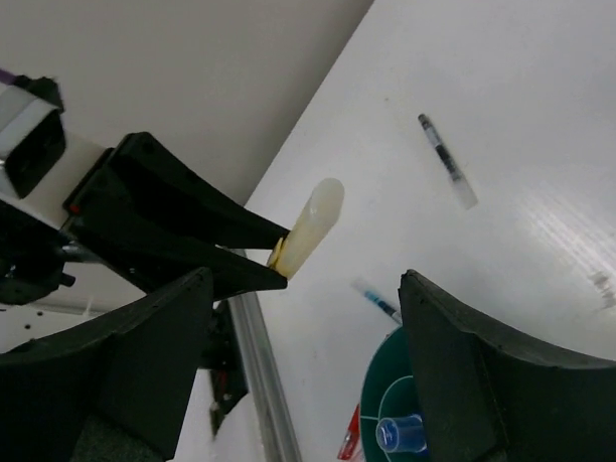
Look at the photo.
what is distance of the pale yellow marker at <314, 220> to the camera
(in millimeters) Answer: The pale yellow marker at <314, 220> sits about 186 mm away.
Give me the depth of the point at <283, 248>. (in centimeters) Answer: Roughly 23.0 cm.
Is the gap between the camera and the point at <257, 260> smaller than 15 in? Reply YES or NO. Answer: NO
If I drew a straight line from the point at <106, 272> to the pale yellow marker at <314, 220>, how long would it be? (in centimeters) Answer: Around 82.1 cm.
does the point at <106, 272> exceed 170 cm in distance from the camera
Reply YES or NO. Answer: NO
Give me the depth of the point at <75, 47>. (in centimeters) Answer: I'd estimate 60.1 cm.
